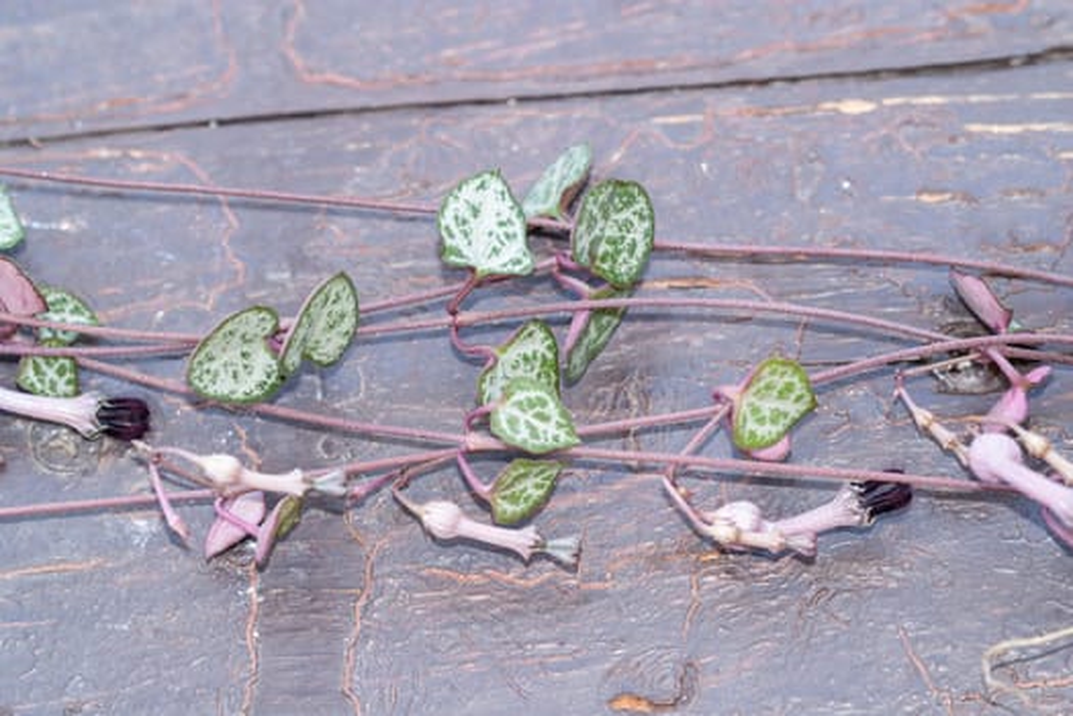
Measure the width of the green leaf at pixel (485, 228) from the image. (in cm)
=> 1.0 centimeters
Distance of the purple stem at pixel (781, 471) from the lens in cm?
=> 21.9 centimeters
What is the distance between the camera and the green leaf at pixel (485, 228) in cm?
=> 22.4 centimeters
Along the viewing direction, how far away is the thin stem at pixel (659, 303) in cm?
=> 22.5 centimeters
